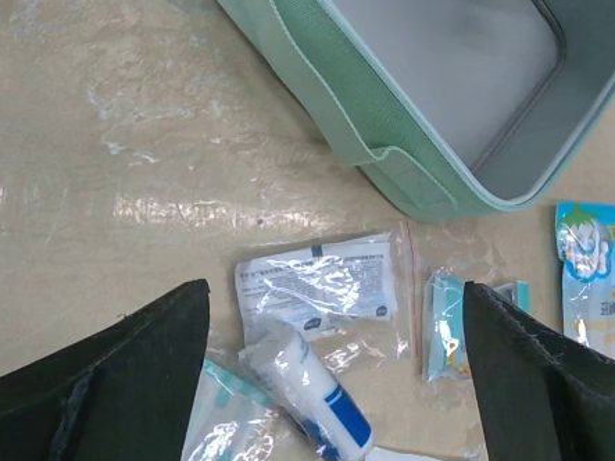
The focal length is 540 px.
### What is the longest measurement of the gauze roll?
~9.3 cm

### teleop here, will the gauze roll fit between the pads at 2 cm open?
no

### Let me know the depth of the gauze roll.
~27.9 cm

